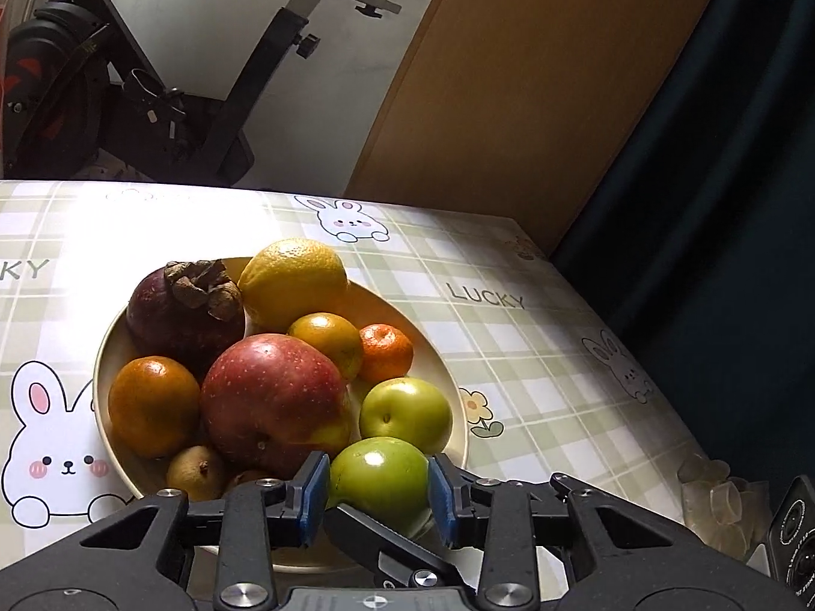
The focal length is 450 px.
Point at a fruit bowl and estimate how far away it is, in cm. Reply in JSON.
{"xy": [143, 475], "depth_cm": 16.6}
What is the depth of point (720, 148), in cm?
38.9
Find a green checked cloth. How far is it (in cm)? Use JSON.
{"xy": [19, 274], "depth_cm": 22.1}
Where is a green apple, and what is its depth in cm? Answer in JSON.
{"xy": [407, 407], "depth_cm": 21.0}
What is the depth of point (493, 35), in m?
0.43
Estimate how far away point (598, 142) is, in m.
0.51
